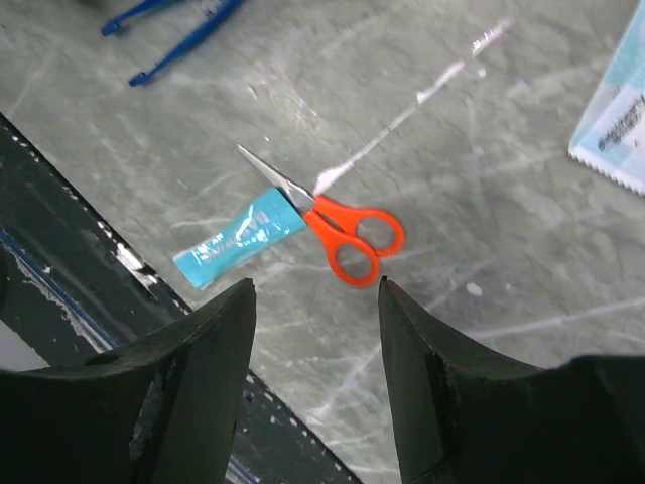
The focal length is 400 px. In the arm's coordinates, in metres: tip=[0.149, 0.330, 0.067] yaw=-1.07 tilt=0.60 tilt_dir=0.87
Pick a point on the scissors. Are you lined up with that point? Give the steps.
Scissors: at (335, 221)
Spot straight below the gripper: (344, 247)
Gap right in the image ≈ -0.004 m
Gap up in the image ≈ 0.013 m
Image right, in the arm's axes = (cos(yaw), sin(yaw)) = (cos(-1.07), sin(-1.07)) = (0.480, -0.877)
Image up, in the arm's axes = (-sin(yaw), cos(yaw)) = (0.877, 0.480)
Move = gap right * image right + gap up * image up = -0.004 * (0.480, -0.877) + 0.013 * (0.877, 0.480) = (0.009, 0.010) m
Goal = tip + move = (0.149, 0.330) + (0.009, 0.010) = (0.158, 0.340) m
Length of the move = sqrt(0.009^2 + 0.010^2) = 0.013 m
Lined up (within 0.02 m)? 0.013 < 0.02, so yes
